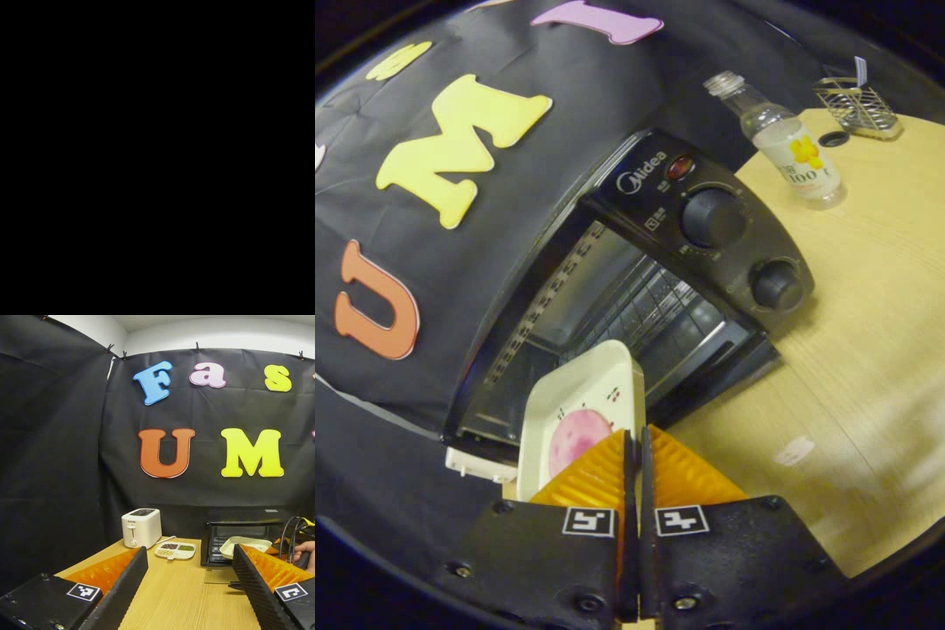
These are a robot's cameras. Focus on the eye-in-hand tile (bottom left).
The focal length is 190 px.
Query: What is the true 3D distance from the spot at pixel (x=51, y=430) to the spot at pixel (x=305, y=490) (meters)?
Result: 1.309 m.
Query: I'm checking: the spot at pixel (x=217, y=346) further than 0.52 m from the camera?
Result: Yes.
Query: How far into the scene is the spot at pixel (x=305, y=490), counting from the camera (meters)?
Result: 0.708 m.
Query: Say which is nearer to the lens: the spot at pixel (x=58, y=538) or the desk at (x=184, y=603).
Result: The desk at (x=184, y=603).
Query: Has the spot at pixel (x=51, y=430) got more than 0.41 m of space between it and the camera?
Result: Yes.
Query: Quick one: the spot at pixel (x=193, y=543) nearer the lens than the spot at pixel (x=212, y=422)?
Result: Yes.
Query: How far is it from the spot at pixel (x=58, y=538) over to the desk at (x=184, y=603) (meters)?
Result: 0.683 m.
